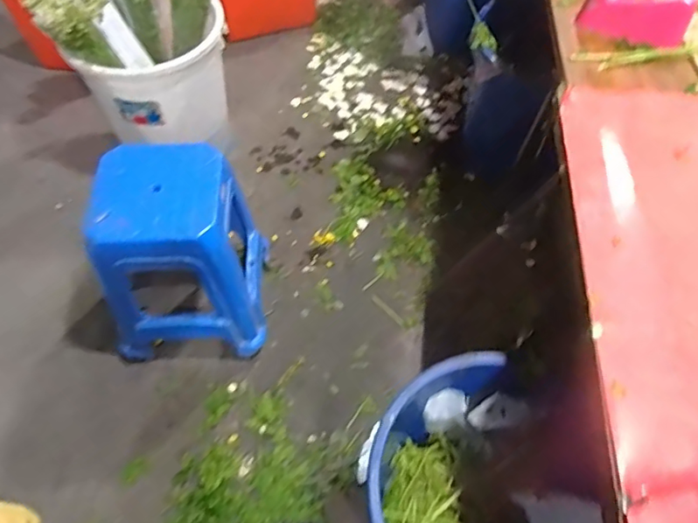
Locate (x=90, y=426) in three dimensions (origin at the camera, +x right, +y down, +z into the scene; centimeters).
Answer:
(-65.1, 41.5, 134.7)

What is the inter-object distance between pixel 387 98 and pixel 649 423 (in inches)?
65.96

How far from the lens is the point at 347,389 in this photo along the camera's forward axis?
1.428m

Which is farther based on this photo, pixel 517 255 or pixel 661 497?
pixel 517 255

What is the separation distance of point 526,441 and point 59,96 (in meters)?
2.270

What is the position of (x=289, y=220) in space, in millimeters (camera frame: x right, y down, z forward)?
(-193, -133, 1749)

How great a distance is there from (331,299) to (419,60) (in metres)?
1.202

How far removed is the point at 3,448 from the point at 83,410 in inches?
7.85

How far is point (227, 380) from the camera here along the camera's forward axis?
1.434 metres

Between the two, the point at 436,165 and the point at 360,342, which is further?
the point at 436,165

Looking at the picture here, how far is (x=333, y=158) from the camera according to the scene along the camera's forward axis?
6.305 ft

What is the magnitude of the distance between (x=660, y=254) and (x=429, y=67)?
168.2cm

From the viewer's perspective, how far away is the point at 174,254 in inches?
43.72

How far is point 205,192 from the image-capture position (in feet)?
3.770

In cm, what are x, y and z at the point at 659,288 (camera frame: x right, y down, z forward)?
(44.7, 3.8, 77.1)

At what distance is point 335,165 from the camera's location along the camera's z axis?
74.80 inches

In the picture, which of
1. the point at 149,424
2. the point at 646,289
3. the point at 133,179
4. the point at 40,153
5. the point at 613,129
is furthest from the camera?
the point at 40,153

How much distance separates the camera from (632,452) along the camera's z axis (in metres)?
0.634

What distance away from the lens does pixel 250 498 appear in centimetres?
126.6

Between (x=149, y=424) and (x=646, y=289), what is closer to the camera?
(x=646, y=289)

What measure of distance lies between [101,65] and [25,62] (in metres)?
1.165

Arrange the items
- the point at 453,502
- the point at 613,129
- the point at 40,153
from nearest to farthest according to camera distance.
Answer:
the point at 613,129 < the point at 453,502 < the point at 40,153

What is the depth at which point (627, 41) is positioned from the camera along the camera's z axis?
1079 millimetres
